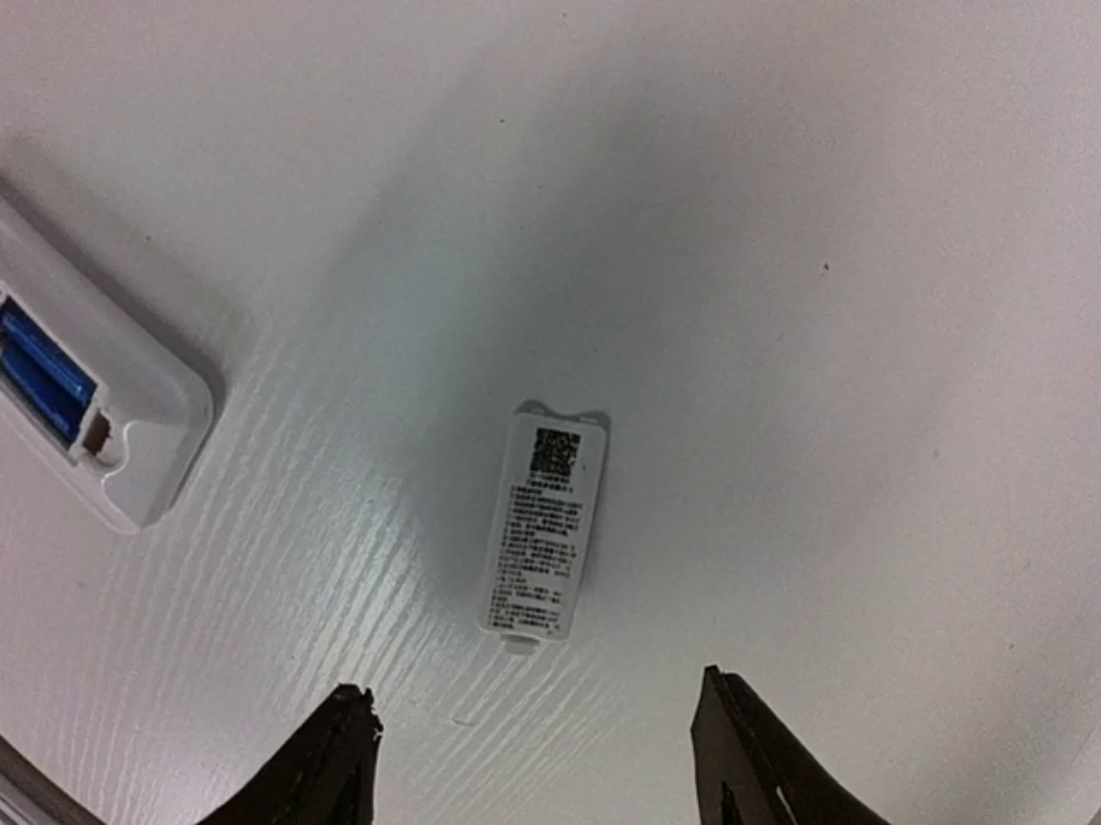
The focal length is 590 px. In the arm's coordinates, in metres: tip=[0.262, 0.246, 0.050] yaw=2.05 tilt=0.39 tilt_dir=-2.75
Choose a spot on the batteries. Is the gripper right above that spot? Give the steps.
Batteries: pixel (43, 380)
Where the gripper would land: (526, 600)
Error right in the image ≈ -0.129 m
Error up in the image ≈ 0.061 m
Image right, in the arm's axes = (cos(yaw), sin(yaw)) = (cos(2.05), sin(2.05)) = (-0.461, 0.887)
Image up, in the arm's axes = (-sin(yaw), cos(yaw)) = (-0.887, -0.461)
Move = error right × image right + error up × image up = -0.129 × (-0.461, 0.887) + 0.061 × (-0.887, -0.461) = (0.005, -0.143) m
Goal = tip + move = (0.262, 0.246) + (0.005, -0.143) = (0.267, 0.103) m
Length of the move = √(0.005² + (-0.143)²) = 0.143 m
Lined up (within 0.02 m)? 0.143 ≥ 0.02, so no
